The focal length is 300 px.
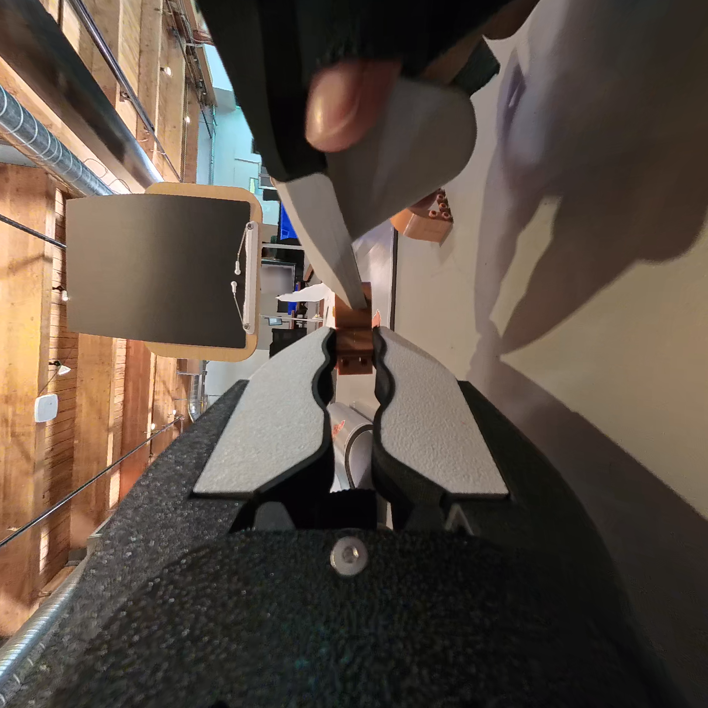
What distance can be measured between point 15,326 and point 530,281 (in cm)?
408.2

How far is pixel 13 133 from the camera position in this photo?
1970mm

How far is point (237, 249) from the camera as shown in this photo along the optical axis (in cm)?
58.2

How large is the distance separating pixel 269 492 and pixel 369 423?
0.204 m

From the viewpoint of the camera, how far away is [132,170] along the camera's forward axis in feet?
11.101

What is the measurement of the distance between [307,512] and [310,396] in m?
0.052

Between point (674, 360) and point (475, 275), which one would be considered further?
point (475, 275)

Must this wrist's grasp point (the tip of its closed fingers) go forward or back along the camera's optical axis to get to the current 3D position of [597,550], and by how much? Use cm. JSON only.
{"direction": "back", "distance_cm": 8.9}

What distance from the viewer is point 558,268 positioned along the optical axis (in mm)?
110

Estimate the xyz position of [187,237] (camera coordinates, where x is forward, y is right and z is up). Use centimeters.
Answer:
(58.3, -32.7, 22.9)

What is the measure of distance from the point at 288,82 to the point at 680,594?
0.155m

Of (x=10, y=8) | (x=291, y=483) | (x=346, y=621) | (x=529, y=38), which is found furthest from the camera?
(x=10, y=8)

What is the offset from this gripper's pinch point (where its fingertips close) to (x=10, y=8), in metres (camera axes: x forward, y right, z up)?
(1.597, -2.009, 2.012)

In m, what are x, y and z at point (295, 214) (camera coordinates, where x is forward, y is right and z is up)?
(0.089, -0.018, 0.042)

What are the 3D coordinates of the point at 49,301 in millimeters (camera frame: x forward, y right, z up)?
(2860, -2934, 509)

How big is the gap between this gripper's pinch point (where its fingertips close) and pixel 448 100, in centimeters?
8.9

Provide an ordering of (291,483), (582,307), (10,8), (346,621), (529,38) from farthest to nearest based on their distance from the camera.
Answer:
(10,8) → (529,38) → (582,307) → (291,483) → (346,621)

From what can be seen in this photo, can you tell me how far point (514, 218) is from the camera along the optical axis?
0.434 ft

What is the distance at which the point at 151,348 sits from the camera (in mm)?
612

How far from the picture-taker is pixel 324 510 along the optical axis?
0.125m

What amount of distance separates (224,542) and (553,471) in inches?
2.73

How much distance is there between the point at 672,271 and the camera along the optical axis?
78 mm

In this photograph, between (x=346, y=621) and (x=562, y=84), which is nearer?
(x=346, y=621)

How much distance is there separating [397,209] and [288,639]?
105 mm

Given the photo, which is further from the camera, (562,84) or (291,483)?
(562,84)

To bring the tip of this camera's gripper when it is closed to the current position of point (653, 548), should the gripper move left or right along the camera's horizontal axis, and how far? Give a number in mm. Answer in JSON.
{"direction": "right", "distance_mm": 80}

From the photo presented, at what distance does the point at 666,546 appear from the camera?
3.00 inches
